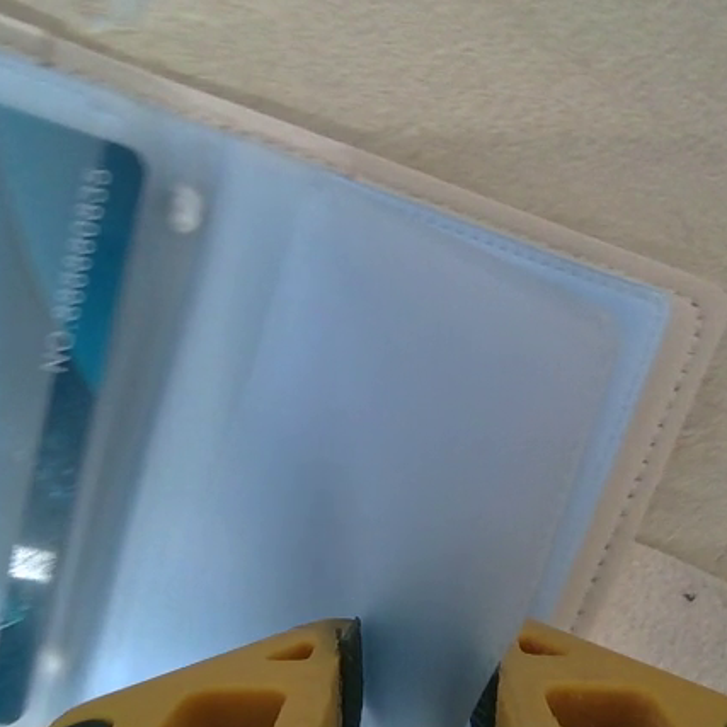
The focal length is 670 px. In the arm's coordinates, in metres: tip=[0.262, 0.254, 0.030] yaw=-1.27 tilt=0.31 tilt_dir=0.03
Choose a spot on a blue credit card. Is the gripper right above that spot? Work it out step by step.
Blue credit card: at (5, 208)
Going straight down, the gripper lands at: (414, 621)
Error right in the image ≈ -0.052 m
Error up in the image ≈ 0.060 m
Image right, in the arm's axes = (cos(yaw), sin(yaw)) = (cos(-1.27), sin(-1.27)) = (0.296, -0.955)
Image up, in the arm's axes = (-sin(yaw), cos(yaw)) = (0.955, 0.296)
Move = error right * image right + error up * image up = -0.052 * (0.296, -0.955) + 0.060 * (0.955, 0.296) = (0.042, 0.067) m
Goal = tip + move = (0.262, 0.254) + (0.042, 0.067) = (0.304, 0.321) m
Length of the move = sqrt(0.042^2 + 0.067^2) = 0.079 m
Lined up (within 0.02 m)? 0.079 >= 0.02, so no
